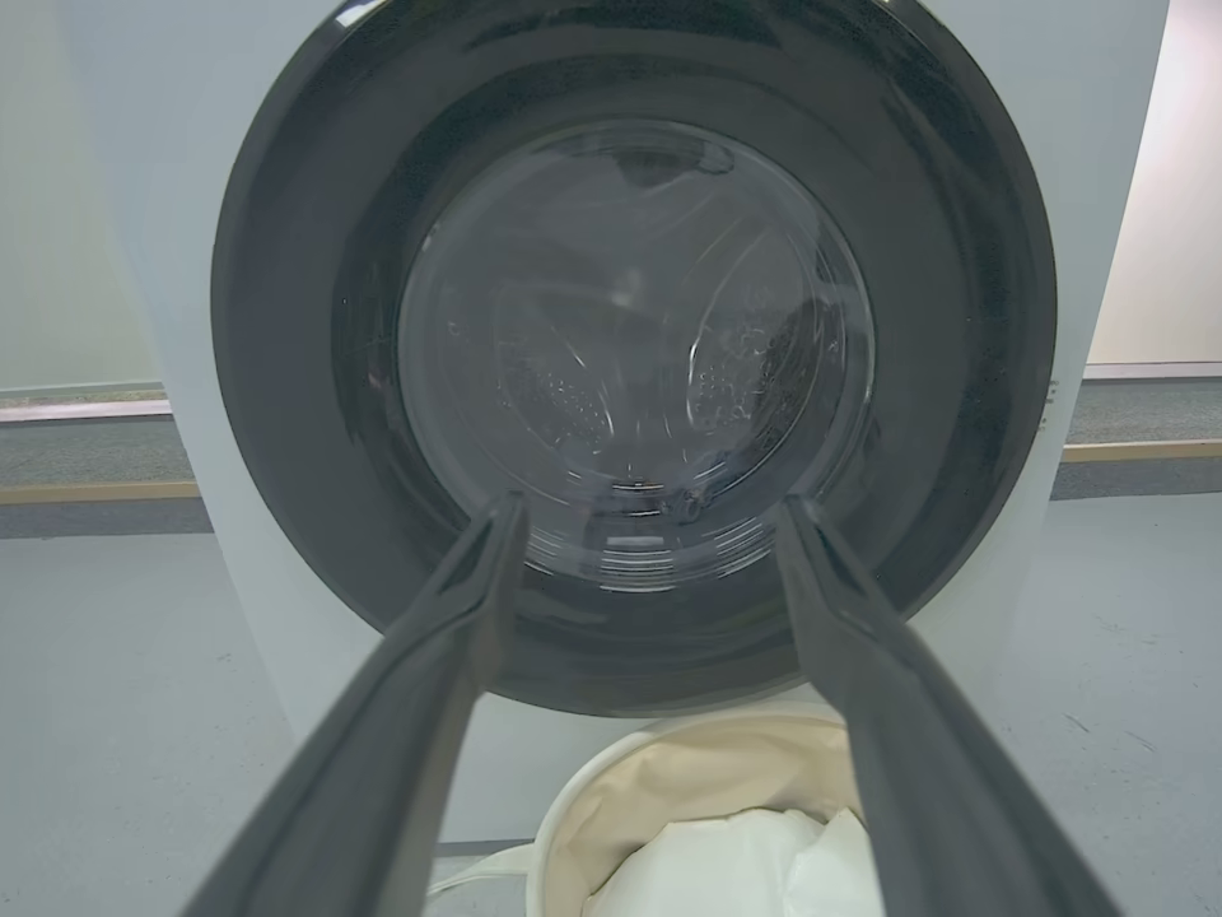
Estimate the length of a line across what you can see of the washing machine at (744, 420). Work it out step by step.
True span ≈ 58.2 cm
Edge pixels: (177, 420), (1067, 420)
Span in pixels = 1067 − 177 = 890 px
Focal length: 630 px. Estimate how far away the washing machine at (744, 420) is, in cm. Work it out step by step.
Distance from the camera = focal length × true span ÷ span in pixels = 630 × 58.2 ÷ 890 = 41.2 cm
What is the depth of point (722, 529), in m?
0.468
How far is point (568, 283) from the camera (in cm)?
39.9
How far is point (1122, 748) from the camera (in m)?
0.708
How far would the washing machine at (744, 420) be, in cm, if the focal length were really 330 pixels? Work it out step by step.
Distance from the camera = focal length × true span ÷ span in pixels = 330 × 58.2 ÷ 890 = 21.6 cm
